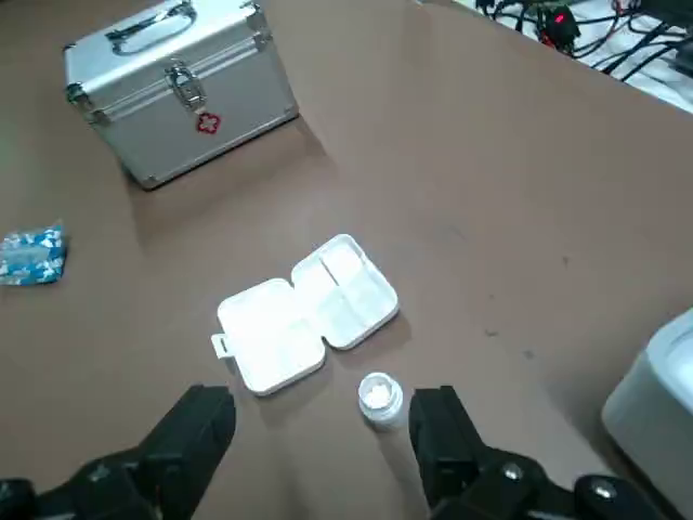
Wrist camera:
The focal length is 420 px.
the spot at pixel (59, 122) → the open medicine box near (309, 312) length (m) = 0.71
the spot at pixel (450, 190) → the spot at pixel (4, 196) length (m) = 0.70
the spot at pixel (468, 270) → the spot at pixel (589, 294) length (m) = 0.11
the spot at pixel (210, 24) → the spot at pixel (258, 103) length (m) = 0.11
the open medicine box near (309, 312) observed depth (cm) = 40
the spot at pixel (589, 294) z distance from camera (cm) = 36
